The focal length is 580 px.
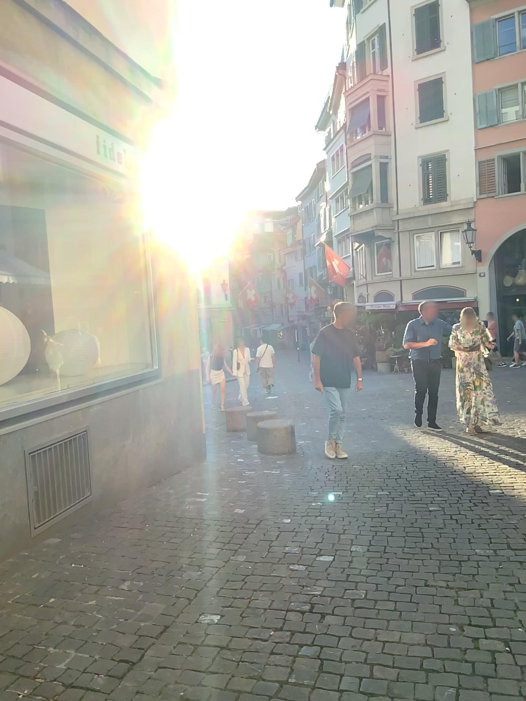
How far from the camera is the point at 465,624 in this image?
2.71 metres

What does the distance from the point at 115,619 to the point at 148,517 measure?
1.59 metres

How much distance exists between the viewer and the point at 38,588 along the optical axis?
10.5 feet

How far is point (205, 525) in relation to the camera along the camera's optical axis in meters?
4.30

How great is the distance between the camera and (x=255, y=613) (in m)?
2.91

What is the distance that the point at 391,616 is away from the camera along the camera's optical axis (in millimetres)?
2828

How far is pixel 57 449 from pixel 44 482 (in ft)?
0.87

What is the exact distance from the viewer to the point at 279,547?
382 cm

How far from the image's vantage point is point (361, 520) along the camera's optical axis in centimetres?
434

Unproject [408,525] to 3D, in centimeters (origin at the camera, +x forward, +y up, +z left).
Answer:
(416, -130, -104)

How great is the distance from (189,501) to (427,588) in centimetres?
235

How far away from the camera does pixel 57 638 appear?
8.85 feet

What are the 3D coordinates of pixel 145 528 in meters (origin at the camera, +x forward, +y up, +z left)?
(4.21, -1.34, 0.84)

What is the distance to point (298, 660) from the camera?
97.6 inches

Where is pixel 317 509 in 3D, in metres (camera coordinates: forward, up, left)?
(4.67, -1.33, -0.45)
